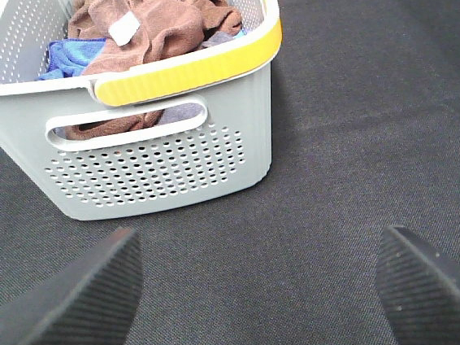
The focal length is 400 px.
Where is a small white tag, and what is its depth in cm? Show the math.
Location: (126, 30)
Endpoints: (113, 39), (138, 19)
Span in the image = √((138 − 113)² + (39 − 19)²) = 32 px
Real span ≈ 3.5 cm
Depth = focal length × real span ÷ span in the image = 400 × 3.5 ÷ 32 = 43.8 cm
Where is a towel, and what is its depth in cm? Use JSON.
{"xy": [167, 22], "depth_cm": 49.3}
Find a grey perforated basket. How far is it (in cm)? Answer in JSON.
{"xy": [163, 160], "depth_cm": 35.9}
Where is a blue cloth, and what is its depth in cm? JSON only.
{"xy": [69, 54], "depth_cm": 47.4}
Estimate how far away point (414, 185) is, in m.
0.43
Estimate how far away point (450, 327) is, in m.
0.08
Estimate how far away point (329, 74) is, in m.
0.55
